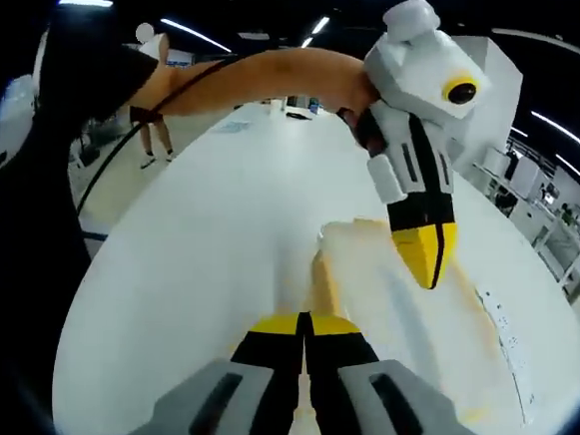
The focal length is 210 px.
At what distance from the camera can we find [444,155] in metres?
0.132

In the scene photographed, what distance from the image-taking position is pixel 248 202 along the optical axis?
0.341m

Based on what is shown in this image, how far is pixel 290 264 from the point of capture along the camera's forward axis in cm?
24.4

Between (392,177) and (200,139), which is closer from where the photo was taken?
(392,177)

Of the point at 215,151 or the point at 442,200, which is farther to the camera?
the point at 215,151

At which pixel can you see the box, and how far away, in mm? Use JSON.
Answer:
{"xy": [371, 296], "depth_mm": 217}

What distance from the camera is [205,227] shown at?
27.6 cm

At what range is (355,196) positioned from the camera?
41.1 cm

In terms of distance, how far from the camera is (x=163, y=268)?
8.17 inches

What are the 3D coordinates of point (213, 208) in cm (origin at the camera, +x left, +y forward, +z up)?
(12.1, 31.5, 1.5)

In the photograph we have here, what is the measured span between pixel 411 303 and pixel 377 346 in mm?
79

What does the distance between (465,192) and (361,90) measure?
797 mm

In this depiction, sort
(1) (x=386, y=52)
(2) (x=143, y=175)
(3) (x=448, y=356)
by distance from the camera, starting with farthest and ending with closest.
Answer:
(2) (x=143, y=175) → (3) (x=448, y=356) → (1) (x=386, y=52)

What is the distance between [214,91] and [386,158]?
0.186 m

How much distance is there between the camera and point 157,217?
0.275 meters

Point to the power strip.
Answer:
(506, 341)

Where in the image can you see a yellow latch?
(321, 276)

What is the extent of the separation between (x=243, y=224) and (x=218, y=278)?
9.8 cm

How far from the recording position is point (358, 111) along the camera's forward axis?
0.487ft

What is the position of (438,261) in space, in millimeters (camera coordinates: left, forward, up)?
(-105, 120, -31)
